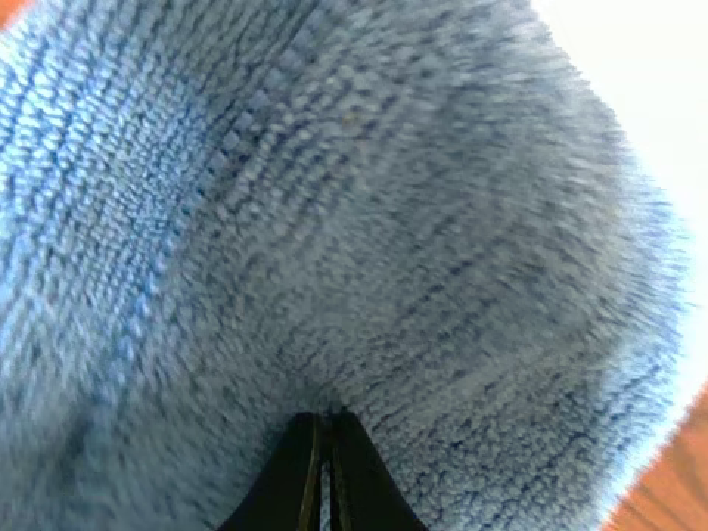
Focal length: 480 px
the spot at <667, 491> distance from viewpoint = 11 inches
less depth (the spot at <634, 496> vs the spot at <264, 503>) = The spot at <264, 503>
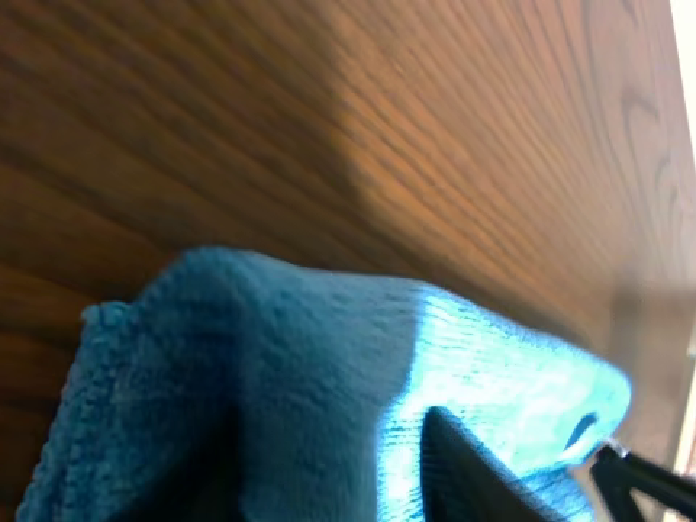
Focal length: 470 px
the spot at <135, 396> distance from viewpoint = 3 inches
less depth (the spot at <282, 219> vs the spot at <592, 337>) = The spot at <282, 219>
